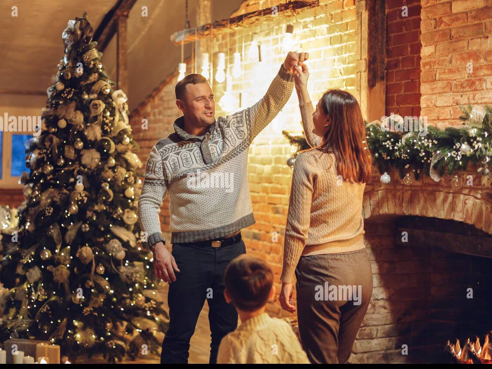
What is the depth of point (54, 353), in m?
4.137
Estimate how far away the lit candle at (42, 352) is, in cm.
416.0
